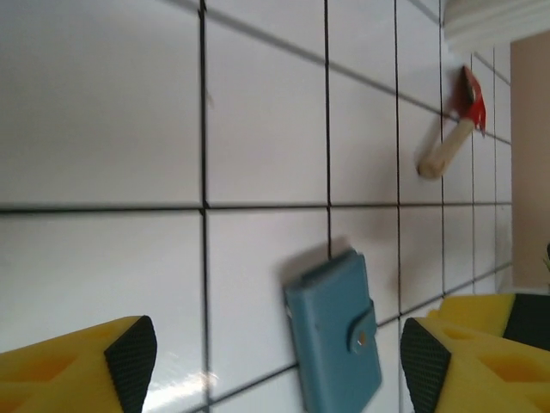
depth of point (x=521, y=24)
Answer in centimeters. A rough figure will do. It's roughly 33 cm from the lens.
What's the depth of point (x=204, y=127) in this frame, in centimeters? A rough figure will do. It's roughly 17 cm from the lens.
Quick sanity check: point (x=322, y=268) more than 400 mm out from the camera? no
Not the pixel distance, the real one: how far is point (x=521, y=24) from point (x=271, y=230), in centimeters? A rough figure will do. I get 34 cm.
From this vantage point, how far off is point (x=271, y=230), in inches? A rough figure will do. Approximately 8 in.
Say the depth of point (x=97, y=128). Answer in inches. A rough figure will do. Around 5 in.
